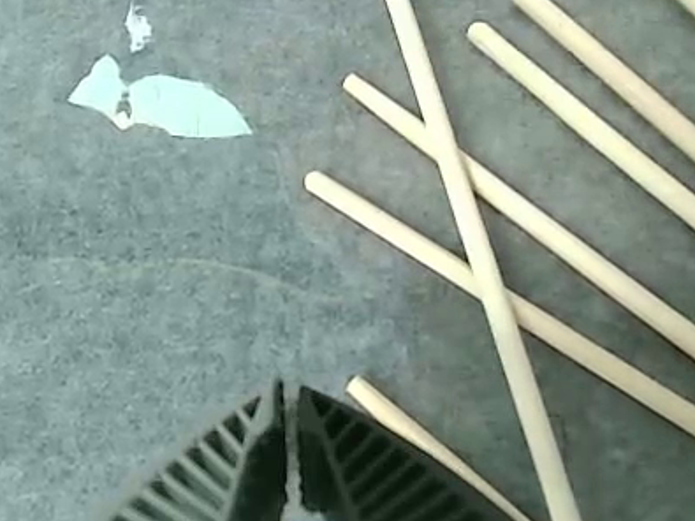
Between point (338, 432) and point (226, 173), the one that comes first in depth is point (338, 432).
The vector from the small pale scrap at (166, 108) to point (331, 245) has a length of 5.6 centimetres.
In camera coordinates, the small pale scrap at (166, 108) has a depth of 19.7 centimetres.
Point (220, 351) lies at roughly 18.0 centimetres from the camera.
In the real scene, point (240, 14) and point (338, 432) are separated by 12.1 centimetres, point to point.
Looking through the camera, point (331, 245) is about 18.0 centimetres away.
